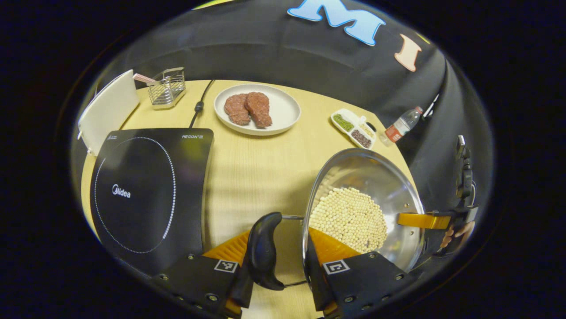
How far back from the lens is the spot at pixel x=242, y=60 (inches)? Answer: 12 in
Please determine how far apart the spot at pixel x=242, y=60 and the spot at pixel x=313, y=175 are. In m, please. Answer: 0.41 m
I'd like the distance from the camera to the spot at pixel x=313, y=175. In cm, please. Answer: 26 cm
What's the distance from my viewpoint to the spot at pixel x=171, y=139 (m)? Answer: 0.15 m
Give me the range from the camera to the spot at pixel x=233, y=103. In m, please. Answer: 0.26 m
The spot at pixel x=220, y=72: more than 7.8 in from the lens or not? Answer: yes
